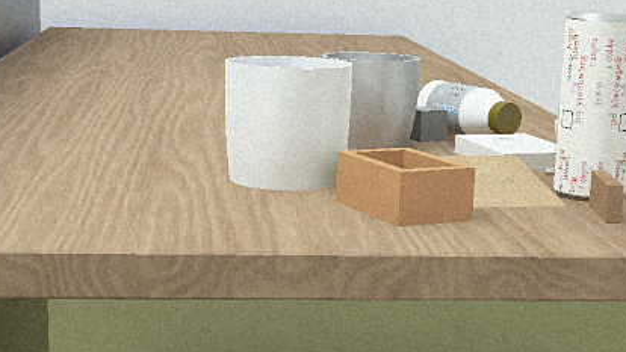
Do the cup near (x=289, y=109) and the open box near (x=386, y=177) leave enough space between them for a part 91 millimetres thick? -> no
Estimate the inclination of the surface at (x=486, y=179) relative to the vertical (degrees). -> 79
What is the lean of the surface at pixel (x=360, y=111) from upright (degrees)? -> 6
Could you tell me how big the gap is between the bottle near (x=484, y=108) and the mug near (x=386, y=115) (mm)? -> 54
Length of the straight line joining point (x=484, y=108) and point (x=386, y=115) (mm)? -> 115
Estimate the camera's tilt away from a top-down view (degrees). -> 80
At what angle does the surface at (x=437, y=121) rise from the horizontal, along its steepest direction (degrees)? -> 90
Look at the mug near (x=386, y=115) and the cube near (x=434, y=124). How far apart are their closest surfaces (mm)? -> 11
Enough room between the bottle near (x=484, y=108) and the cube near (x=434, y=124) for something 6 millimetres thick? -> yes
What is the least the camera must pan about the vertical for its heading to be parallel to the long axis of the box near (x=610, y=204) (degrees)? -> 0
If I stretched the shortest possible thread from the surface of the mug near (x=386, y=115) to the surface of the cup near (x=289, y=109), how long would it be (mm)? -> 117
